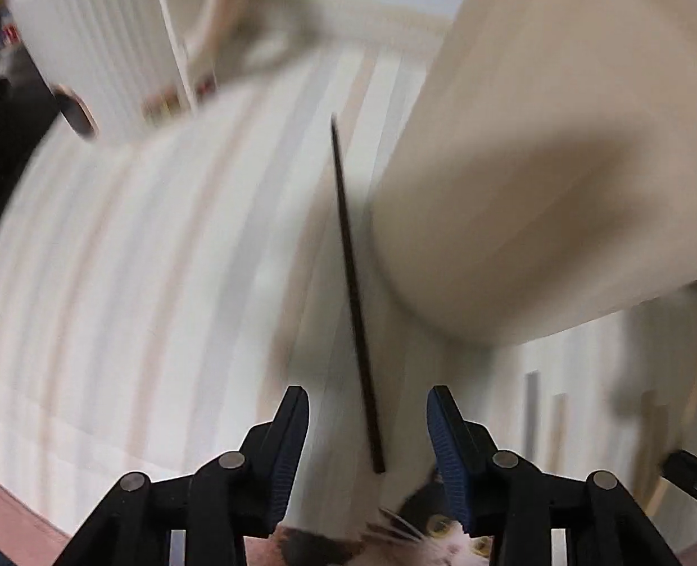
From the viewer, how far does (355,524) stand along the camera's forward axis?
6.34 inches

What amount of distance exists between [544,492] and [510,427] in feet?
0.50

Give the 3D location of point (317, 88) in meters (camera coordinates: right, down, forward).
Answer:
(-0.028, -0.163, 0.254)

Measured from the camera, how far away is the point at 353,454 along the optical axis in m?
0.17

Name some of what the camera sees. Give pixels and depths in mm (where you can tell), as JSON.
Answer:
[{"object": "white-and-pink kettle", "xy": [139, 30]}, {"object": "striped counter", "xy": [139, 272], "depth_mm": 192}, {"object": "holder", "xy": [560, 148], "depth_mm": 69}]

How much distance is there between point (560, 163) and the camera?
0.07 meters

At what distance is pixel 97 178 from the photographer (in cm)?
20.9

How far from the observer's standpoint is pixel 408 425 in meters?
0.18

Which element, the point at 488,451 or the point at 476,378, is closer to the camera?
the point at 488,451

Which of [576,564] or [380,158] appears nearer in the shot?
[576,564]

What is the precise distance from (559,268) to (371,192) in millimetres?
148

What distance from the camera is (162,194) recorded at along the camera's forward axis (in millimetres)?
210

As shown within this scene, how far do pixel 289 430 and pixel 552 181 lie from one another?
10.0 centimetres

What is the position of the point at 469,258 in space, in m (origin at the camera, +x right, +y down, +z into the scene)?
(0.048, -0.010, 0.130)

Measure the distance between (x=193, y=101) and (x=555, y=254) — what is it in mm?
261

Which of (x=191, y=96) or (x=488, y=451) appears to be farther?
(x=191, y=96)

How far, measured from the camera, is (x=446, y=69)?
3.92 inches

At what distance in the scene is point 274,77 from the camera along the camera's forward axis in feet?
0.84
